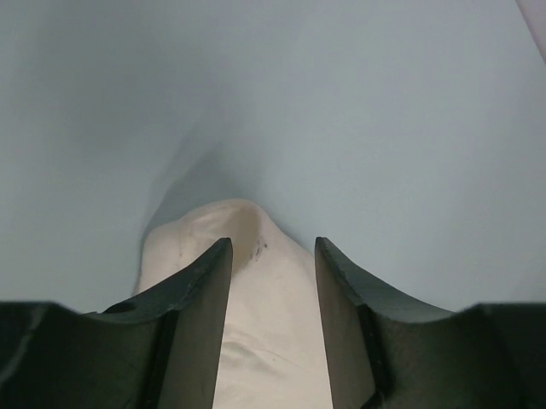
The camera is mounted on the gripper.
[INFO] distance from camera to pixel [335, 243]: 9.6 in.
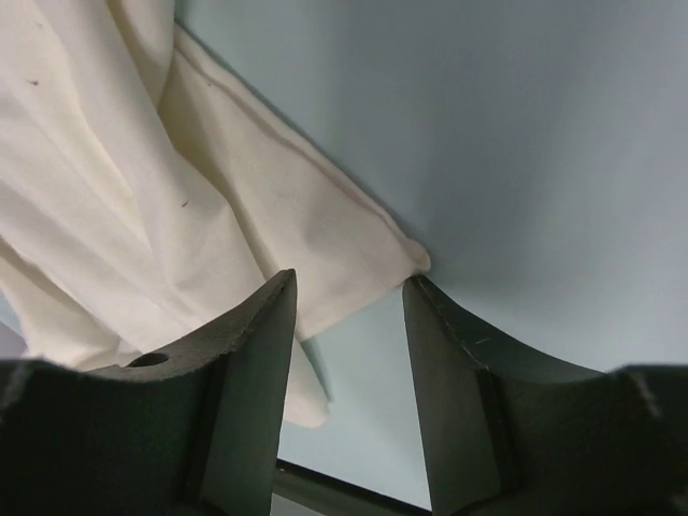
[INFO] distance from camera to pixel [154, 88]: 5.3 in.
